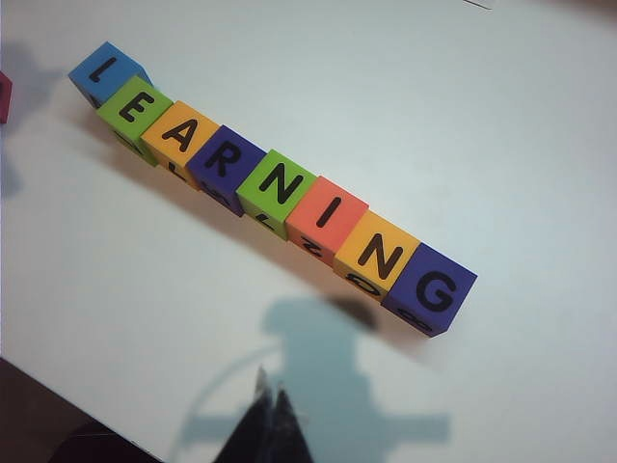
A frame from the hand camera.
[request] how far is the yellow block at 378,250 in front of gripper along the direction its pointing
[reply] 228 millimetres
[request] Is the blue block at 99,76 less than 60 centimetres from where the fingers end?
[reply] yes
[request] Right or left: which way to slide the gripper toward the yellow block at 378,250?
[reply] right
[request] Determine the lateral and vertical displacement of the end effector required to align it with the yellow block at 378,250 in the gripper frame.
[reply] right by 55 millimetres and down by 114 millimetres
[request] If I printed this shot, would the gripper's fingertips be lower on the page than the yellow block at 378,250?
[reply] yes
